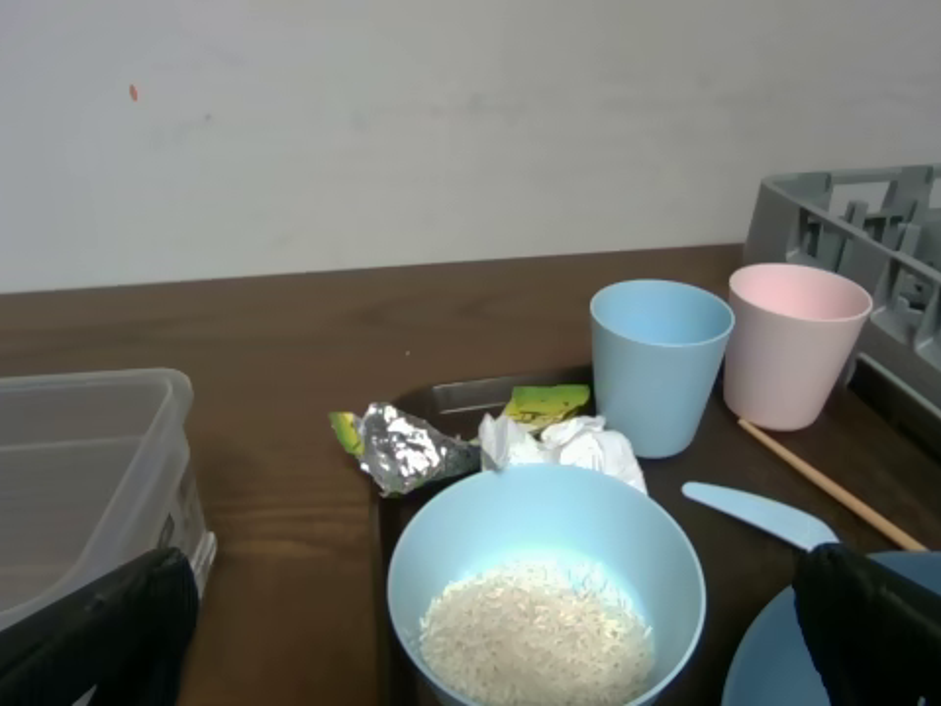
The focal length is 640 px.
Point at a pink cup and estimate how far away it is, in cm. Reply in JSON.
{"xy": [771, 363], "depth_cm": 35.2}
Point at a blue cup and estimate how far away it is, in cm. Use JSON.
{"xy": [661, 322], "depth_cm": 36.8}
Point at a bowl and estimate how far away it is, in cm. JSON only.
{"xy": [540, 510], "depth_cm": 28.5}
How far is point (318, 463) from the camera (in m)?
0.365
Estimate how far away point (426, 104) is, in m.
0.544
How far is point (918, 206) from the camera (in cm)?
54.3
